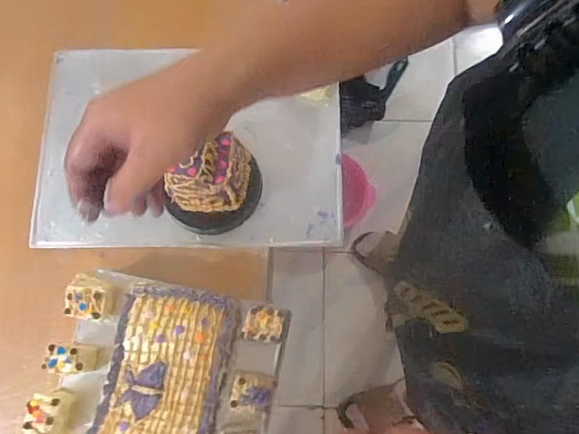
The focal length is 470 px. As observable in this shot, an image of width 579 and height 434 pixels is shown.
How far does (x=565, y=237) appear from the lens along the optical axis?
22.5cm

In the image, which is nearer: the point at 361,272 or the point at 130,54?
the point at 130,54

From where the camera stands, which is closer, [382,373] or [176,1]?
[176,1]

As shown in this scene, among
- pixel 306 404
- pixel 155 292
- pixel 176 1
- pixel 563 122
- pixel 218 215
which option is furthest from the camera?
pixel 306 404

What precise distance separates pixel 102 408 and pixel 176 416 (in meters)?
0.065

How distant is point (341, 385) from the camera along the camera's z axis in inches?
46.87

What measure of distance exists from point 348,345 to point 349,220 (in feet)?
1.074

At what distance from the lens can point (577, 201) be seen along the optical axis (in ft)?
0.723

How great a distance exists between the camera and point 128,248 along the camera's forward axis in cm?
52.3

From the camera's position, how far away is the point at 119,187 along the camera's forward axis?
0.290 metres

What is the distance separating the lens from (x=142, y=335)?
42.1 centimetres

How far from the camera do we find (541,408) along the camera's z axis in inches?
9.11

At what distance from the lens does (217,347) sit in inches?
16.81

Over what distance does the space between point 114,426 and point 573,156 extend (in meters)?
0.396

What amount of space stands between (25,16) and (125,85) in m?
0.511

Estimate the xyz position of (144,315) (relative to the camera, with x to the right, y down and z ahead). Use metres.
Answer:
(-0.133, 0.091, 0.428)

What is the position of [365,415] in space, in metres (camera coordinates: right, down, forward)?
(0.170, 0.445, 1.049)

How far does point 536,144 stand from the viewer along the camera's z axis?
233 mm

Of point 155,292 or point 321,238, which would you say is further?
point 321,238

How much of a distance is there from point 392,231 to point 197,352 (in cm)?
90.3

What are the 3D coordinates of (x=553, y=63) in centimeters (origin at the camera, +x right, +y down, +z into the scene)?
(12.5, -7.3, 22.1)

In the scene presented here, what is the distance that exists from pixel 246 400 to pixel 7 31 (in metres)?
0.612

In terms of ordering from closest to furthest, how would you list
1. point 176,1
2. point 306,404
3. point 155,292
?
point 155,292, point 176,1, point 306,404
